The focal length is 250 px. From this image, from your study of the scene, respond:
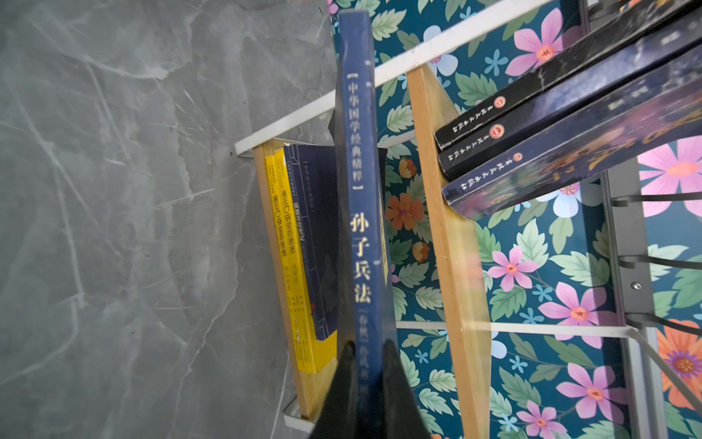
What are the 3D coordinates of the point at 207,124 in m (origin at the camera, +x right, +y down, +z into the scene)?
(-0.158, -0.081, 0.243)

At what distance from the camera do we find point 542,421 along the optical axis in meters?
0.437

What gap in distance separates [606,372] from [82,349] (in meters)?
0.622

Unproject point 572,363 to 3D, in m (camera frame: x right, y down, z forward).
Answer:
(0.337, 0.235, 0.407)

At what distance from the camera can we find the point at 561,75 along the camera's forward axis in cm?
13.9

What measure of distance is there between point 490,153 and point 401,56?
0.085 m

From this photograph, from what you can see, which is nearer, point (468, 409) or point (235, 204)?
point (468, 409)

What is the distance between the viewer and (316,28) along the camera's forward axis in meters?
0.435

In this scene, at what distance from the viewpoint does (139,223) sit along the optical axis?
0.188 meters

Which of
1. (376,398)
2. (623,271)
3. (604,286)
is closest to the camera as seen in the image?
(376,398)

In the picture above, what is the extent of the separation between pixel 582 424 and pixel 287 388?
0.487m

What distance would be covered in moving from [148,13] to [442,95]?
0.263m

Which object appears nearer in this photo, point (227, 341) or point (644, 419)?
point (227, 341)

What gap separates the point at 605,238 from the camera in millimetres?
369

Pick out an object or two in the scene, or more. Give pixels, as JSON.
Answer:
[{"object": "navy book", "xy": [359, 152]}]

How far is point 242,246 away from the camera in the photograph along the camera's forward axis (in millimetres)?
259

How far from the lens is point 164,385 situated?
0.189m

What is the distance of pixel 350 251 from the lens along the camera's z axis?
0.081 m
